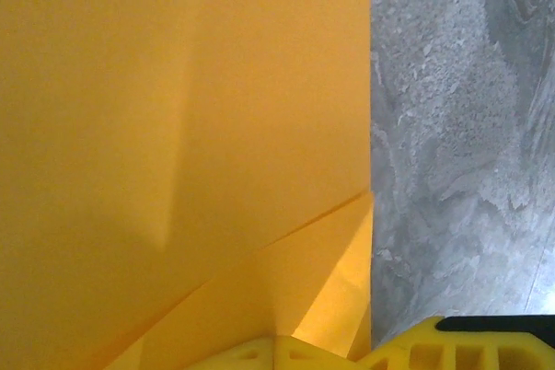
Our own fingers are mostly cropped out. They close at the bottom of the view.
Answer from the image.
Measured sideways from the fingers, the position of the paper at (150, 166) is 2.0 centimetres left.
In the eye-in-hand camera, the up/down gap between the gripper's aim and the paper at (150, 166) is 5.4 centimetres up.
